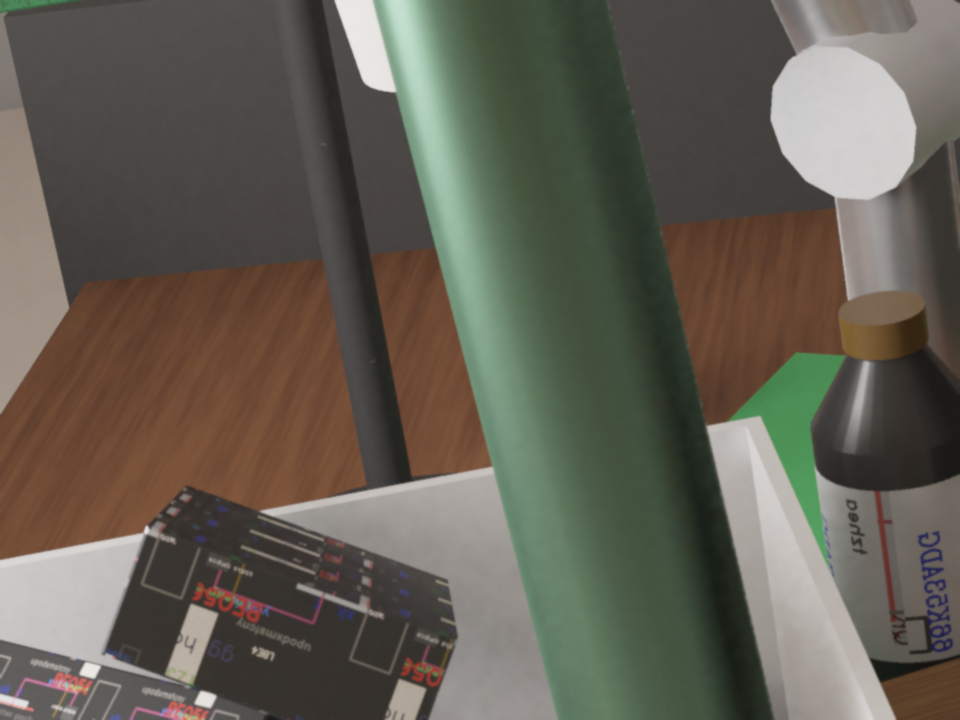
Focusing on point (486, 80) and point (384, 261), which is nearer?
point (486, 80)

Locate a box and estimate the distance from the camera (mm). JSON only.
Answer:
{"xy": [281, 616], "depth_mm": 940}

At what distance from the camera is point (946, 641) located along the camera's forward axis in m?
1.189

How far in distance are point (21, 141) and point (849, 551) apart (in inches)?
121.79

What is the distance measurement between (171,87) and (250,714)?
75.7cm

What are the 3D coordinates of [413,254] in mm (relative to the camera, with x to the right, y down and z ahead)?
(-33, -52, 1688)

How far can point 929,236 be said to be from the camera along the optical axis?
124.8 centimetres

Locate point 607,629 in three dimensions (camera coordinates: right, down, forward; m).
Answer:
(0.029, 0.062, 0.786)

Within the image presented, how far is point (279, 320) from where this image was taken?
163.5cm

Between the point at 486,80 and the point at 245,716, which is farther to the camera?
the point at 245,716

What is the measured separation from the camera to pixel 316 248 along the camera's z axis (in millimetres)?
1701

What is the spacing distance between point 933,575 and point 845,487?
44 mm

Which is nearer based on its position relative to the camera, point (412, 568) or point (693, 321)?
point (412, 568)

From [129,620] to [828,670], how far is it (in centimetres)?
22.7

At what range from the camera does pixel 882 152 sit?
122.1 cm

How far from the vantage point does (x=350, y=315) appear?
4.232ft

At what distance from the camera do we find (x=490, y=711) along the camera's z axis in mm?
1175

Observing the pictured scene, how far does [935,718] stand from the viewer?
114.3cm
